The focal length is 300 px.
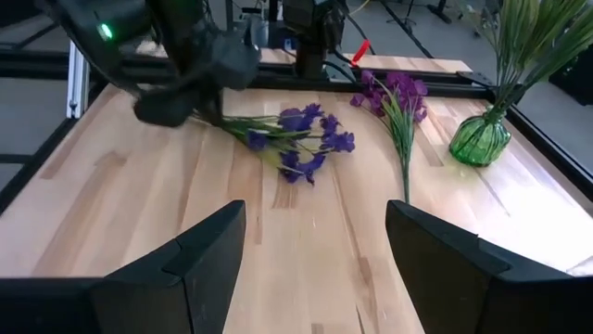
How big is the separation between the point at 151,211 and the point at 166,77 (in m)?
0.30

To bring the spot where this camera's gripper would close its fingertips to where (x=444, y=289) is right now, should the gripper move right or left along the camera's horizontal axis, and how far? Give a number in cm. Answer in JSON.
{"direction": "right", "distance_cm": 2.6}

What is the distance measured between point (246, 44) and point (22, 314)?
0.36m

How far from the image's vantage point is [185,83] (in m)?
0.35

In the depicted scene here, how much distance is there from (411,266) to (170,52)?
342mm

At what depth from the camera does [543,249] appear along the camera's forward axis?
345 mm

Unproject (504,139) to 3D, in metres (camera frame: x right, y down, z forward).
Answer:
(0.293, -0.033, 0.417)

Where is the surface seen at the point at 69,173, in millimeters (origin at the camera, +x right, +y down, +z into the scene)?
(-275, 13, 364)

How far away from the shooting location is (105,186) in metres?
0.36

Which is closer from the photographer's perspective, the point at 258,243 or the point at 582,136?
the point at 258,243

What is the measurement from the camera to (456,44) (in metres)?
3.32

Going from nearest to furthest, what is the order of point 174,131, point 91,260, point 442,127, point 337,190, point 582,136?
point 91,260, point 337,190, point 174,131, point 442,127, point 582,136

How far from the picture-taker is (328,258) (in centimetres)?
31.2

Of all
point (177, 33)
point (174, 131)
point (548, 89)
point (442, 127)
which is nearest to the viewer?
point (177, 33)

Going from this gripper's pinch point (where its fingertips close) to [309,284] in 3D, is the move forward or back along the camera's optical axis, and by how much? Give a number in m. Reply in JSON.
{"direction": "forward", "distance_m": 0.181}

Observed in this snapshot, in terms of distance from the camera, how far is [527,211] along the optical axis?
15.19 inches

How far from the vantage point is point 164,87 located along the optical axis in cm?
34.6

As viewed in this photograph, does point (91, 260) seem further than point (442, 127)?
No

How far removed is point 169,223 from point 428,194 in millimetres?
321

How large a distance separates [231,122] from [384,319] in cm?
32.3

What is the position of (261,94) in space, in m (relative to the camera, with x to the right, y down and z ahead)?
(-0.060, -0.125, 0.546)

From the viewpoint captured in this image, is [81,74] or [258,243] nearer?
[258,243]

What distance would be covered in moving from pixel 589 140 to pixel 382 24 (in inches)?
91.03

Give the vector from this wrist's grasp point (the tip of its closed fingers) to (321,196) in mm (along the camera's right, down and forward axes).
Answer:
(23, 22, 266)

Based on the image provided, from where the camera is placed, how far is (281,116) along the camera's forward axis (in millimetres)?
460

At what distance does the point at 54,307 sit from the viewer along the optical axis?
3.4 cm

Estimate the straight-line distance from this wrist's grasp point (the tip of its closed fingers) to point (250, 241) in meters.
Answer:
0.23
